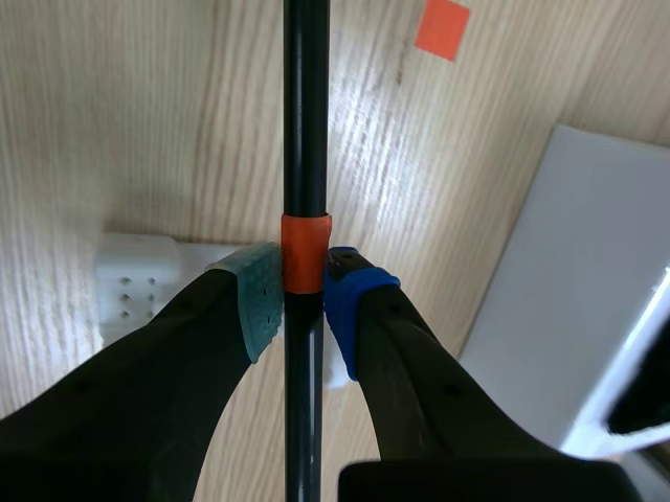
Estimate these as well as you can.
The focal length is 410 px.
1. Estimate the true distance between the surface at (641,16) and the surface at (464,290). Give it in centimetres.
15.5 cm
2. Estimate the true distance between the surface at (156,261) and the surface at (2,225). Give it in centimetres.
5.2 cm
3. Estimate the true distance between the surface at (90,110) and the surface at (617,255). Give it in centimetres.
20.3 cm
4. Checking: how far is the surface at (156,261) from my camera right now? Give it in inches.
5.7 in
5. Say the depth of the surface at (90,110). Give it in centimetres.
13.1 cm
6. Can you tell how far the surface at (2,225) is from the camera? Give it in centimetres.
13.8 cm
